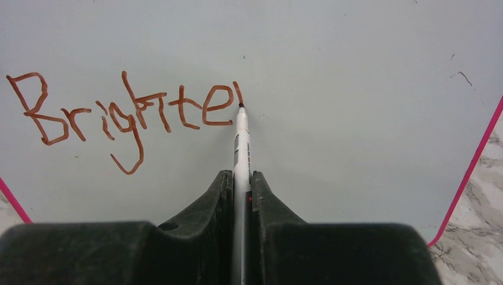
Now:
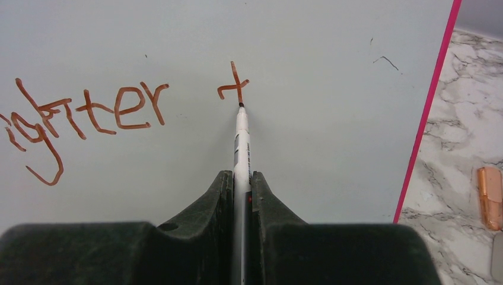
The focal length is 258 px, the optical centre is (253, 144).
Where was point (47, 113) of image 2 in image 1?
[142, 105]
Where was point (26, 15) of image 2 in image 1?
[147, 14]
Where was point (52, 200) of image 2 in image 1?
[126, 189]
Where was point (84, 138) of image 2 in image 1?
[170, 131]
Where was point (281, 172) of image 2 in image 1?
[344, 176]
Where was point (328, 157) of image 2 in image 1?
[390, 165]
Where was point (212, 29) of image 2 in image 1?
[310, 36]
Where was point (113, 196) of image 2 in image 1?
[183, 188]
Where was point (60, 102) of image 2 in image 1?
[156, 95]
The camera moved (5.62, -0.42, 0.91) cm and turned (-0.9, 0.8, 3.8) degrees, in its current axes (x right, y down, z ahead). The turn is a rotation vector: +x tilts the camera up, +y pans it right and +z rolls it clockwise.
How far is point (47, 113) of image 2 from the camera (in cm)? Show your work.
Same point in image 1: (142, 105)
Lens distortion: small
Without the rotation = (142, 105) rotated by (0.9, -0.8, -3.8) degrees = (135, 108)
Parallax in x = 135 - 47 = 88 px
Pixels from centre = 135 - 253 = -118 px
Depth = (focal length * move right - pixels from centre * move ahead) / parallax = (258 * 5.62 - (-118) * 0.91) / 88 = (1449.96 - (-107.38)) / 88 = 1557.34 / 88 = 17.7 cm
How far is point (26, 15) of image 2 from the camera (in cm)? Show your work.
Same point in image 1: (147, 14)
Lens distortion: small
Without the rotation = (147, 14) rotated by (0.9, -0.8, -3.8) degrees = (133, 16)
Parallax in x = 133 - 26 = 107 px
Pixels from centre = 133 - 253 = -120 px
Depth = (focal length * move right - pixels from centre * move ahead) / parallax = (258 * 5.62 - (-120) * 0.91) / 107 = (1449.96 - (-109.2)) / 107 = 1559.16 / 107 = 14.6 cm
